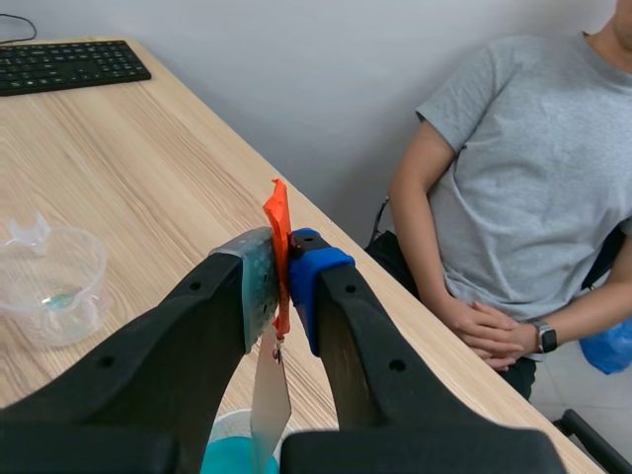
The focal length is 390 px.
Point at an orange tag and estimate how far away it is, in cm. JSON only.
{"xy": [279, 231], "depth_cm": 11.9}
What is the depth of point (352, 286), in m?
0.09
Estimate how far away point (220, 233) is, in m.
0.53
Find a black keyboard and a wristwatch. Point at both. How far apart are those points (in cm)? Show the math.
Black keyboard: at (34, 68), depth ~ 61.2 cm
Wristwatch: at (547, 336), depth ~ 70.7 cm
Gap in the image plane ~ 99.0 cm
Depth gap = 70.7 - 61.2 = 9.5 cm
Straight-line distance = sqrt(gap in the image plane**2 + depth gap**2) = sqrt(99.0**2 + 9.5**2) = 99.5 cm
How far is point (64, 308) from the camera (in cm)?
32.0
